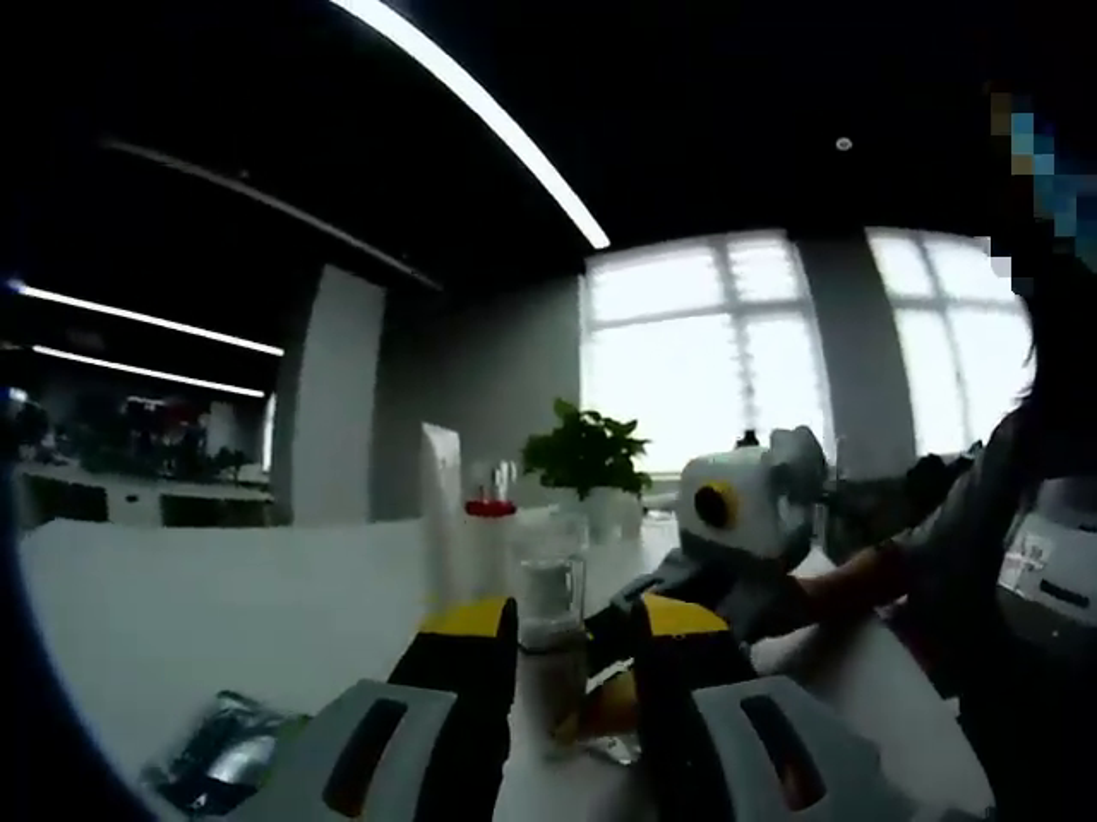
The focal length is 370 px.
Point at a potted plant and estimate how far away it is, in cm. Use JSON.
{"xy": [588, 454], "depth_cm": 99.8}
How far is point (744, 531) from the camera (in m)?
0.167
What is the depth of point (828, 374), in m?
1.944
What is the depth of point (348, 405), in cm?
261.5
